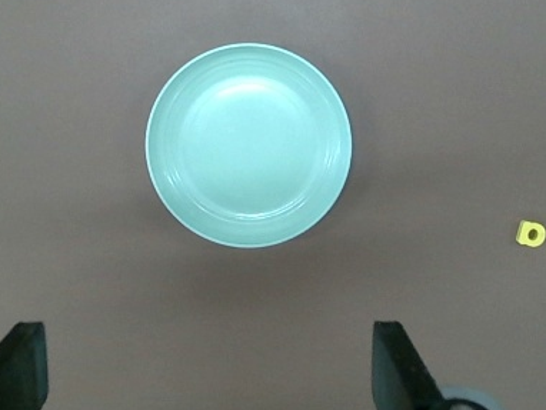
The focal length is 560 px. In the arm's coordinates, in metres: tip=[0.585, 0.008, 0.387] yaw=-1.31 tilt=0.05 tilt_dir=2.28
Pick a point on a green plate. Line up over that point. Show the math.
Green plate: pixel (249, 139)
Spot straight below the gripper: (253, 145)
Error right in the image ≈ -0.004 m
Error up in the image ≈ 0.006 m
Image right, in the arm's axes = (cos(yaw), sin(yaw)) = (cos(-1.31), sin(-1.31)) = (0.258, -0.966)
Image up, in the arm's axes = (-sin(yaw), cos(yaw)) = (0.966, 0.258)
Move = error right · image right + error up · image up = -0.004 · (0.258, -0.966) + 0.006 · (0.966, 0.258) = (0.005, 0.005) m
Target = tip + move = (0.585, 0.008) + (0.005, 0.005) = (0.590, 0.013) m
Length of the move = √(0.005² + 0.005²) = 0.007 m
Already lined up (within 0.02 m)? 0.007 < 0.02, so yes
